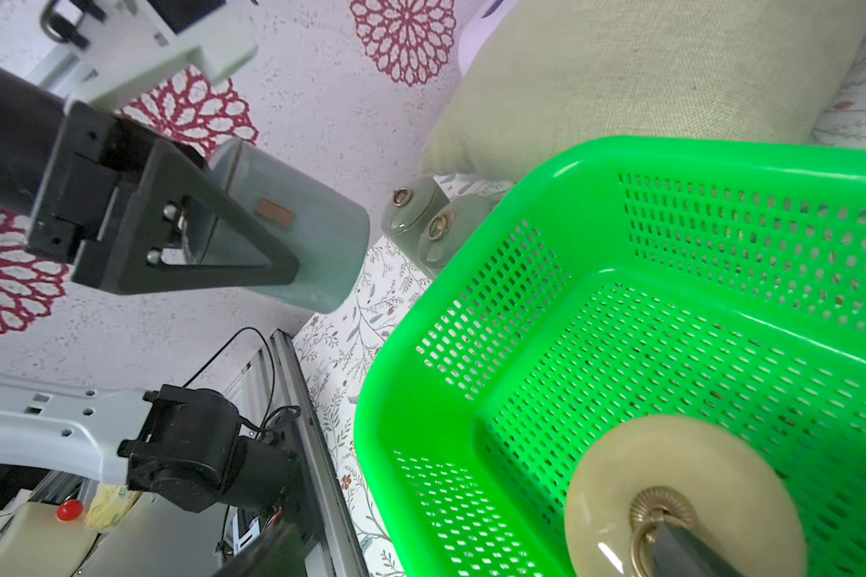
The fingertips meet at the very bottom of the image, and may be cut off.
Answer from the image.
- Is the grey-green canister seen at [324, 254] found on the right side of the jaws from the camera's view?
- no
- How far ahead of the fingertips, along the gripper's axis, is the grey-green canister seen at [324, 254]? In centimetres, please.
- about 15.0cm
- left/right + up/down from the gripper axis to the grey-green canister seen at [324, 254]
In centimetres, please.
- left: 8.8cm; up: 2.9cm
